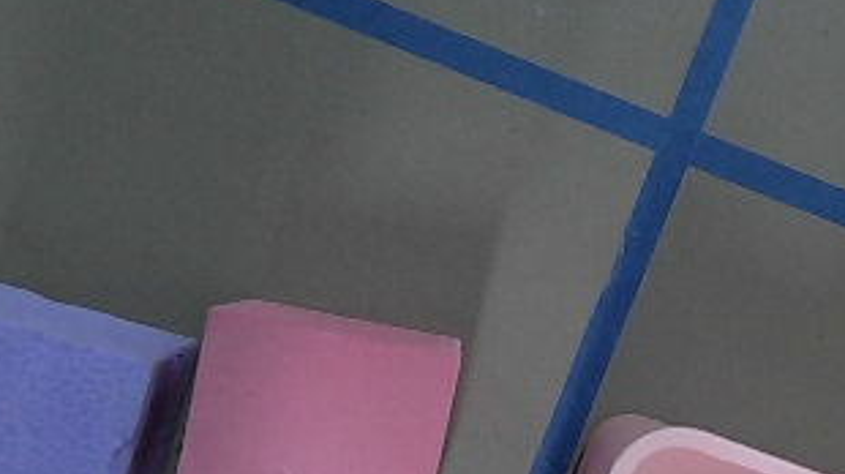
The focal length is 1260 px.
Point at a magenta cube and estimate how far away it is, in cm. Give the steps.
Position in the image: (323, 412)
Opposite edges: (190, 422), (436, 469)
Size in the image = √((436 - 190)² + (469 - 422)²) = 250 px
Real size ≈ 5.8 cm
Distance from the camera = focal length × real size / size in the image = 1260 × 5.8 / 250 = 29.2 cm
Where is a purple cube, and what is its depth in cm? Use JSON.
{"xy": [25, 418], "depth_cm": 29.0}
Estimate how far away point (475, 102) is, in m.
0.348
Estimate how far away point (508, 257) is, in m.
0.354
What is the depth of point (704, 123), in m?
0.355
